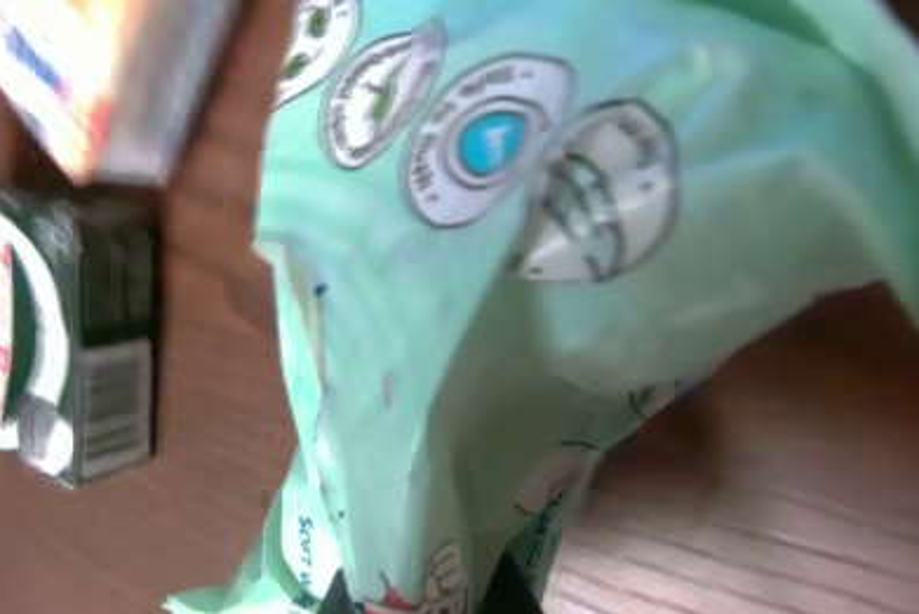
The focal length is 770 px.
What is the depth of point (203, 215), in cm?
17.0
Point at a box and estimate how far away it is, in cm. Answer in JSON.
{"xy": [38, 264], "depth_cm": 16.4}
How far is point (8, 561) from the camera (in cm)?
23.4
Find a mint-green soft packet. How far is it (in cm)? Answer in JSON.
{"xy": [628, 137], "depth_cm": 6.7}
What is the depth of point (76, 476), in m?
0.170
